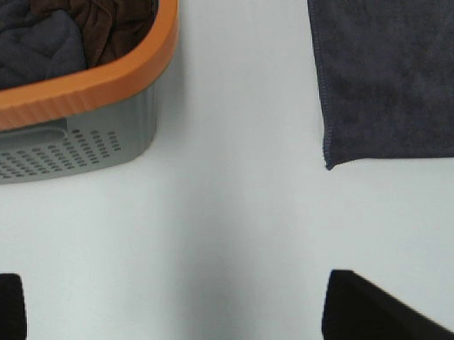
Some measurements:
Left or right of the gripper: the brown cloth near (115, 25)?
Left.
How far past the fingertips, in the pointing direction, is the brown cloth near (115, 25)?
26.7 centimeters.
